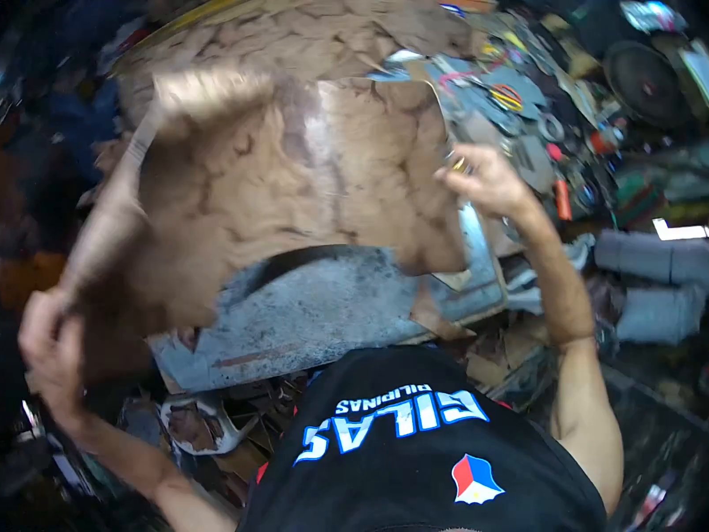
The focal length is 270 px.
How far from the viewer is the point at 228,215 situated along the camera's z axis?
14.43 inches

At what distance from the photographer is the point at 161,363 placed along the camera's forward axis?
1.721ft

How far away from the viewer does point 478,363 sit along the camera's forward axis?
1.416m

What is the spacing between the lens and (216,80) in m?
0.226

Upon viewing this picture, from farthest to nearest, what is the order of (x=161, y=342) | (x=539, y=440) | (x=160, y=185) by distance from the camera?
1. (x=161, y=342)
2. (x=160, y=185)
3. (x=539, y=440)

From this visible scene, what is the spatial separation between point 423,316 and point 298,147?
1.289 ft

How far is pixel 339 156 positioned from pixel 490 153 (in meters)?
0.239

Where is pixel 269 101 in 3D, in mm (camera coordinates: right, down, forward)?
(-122, -237, 328)

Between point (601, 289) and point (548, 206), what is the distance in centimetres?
117.7

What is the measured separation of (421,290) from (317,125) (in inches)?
14.42

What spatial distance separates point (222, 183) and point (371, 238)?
0.819 ft

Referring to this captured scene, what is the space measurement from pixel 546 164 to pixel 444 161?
0.481 metres

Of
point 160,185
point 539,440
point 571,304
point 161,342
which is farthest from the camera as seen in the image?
point 161,342

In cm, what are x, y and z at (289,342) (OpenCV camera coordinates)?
(-13.5, 15.9, 53.9)

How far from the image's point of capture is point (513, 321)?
146.3 centimetres

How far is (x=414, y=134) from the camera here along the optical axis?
0.316 m

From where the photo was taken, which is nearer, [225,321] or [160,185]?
[160,185]

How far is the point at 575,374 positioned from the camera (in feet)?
0.705

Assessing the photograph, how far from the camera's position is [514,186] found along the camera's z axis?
0.250 m

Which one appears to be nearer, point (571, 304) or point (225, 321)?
point (571, 304)

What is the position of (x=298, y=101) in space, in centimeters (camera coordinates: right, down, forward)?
(-8.9, -26.5, 37.5)

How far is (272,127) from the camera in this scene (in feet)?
1.176

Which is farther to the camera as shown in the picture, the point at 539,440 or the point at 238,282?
the point at 238,282
